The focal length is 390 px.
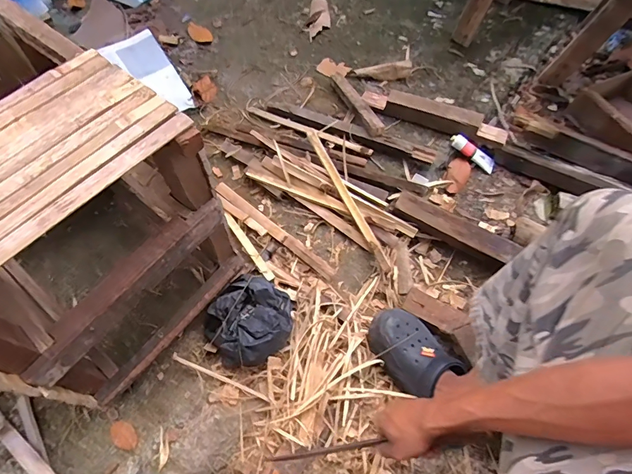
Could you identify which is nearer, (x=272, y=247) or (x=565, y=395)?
(x=565, y=395)

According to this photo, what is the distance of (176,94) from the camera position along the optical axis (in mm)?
1115

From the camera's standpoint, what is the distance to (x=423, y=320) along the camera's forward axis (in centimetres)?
82.9

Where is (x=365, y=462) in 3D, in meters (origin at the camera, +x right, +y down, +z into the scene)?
(0.090, 0.417, 0.729)

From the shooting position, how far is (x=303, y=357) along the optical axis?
2.559 feet

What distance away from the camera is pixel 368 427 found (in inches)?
29.74

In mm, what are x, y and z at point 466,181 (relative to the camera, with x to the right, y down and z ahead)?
(399, -149, 1064)

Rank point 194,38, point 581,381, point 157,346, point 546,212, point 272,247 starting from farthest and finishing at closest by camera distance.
point 194,38 > point 546,212 > point 272,247 > point 157,346 > point 581,381

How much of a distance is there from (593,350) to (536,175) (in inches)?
28.70

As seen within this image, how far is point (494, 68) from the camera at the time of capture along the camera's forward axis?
1243mm

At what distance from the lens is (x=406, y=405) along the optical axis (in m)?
0.530

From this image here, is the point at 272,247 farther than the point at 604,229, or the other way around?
the point at 272,247

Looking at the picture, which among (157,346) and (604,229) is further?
(157,346)

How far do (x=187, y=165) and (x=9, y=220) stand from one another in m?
0.224

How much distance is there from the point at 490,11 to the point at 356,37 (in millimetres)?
479

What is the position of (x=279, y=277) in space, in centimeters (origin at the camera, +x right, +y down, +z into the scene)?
(-8.1, 8.7, 85.0)

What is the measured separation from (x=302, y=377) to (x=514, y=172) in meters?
0.788

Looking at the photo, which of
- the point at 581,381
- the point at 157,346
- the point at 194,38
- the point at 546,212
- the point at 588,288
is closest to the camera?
the point at 581,381

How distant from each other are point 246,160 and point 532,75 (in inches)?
37.23

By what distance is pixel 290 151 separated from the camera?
101.5 centimetres

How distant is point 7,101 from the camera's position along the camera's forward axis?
49.3 cm

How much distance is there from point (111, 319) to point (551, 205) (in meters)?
1.090

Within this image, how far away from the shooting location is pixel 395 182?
38.46 inches
